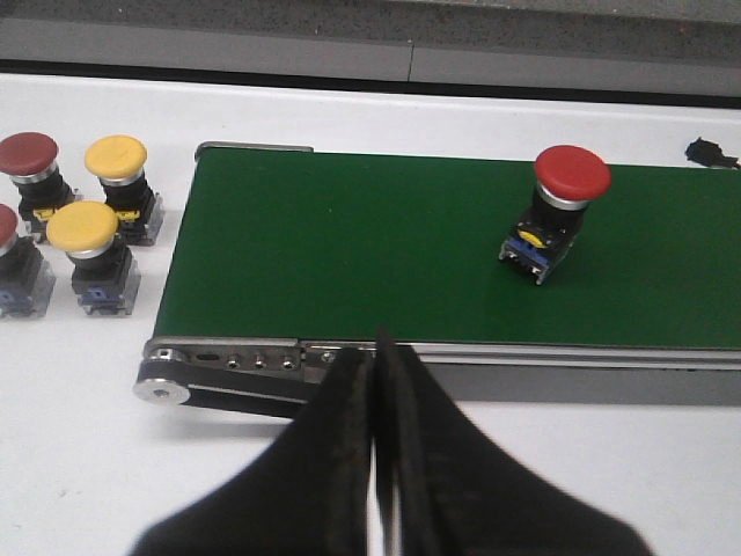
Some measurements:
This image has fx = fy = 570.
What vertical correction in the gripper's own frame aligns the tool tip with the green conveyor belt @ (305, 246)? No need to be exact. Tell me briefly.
The gripper should go 4 centimetres down.
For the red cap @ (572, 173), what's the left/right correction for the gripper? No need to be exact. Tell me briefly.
It's 11 centimetres right.
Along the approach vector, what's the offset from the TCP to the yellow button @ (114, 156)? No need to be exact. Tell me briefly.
Something like 28 centimetres.
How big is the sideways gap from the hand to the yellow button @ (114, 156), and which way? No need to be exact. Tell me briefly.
For the yellow button @ (114, 156): 16 centimetres left.
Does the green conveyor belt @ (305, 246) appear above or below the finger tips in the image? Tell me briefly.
In the image, the green conveyor belt @ (305, 246) is above the finger tips.
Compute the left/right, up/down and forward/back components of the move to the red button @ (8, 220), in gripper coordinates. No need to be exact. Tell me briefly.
Shift 21 centimetres left, 3 centimetres down and 23 centimetres forward.
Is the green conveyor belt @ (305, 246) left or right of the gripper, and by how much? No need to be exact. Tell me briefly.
Looks like 4 centimetres left.
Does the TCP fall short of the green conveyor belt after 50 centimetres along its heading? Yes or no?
no
